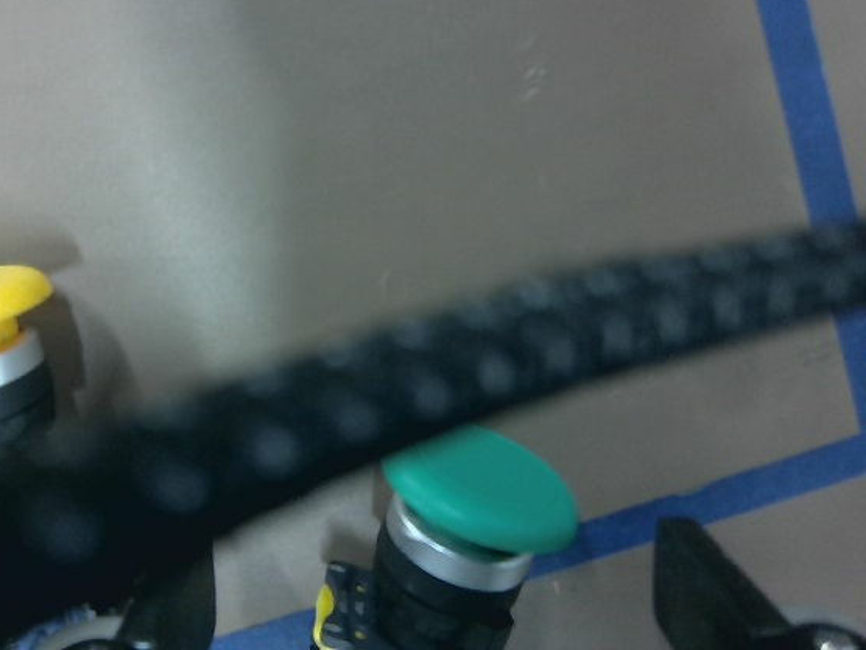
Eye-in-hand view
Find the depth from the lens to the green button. Close to 5 inches.
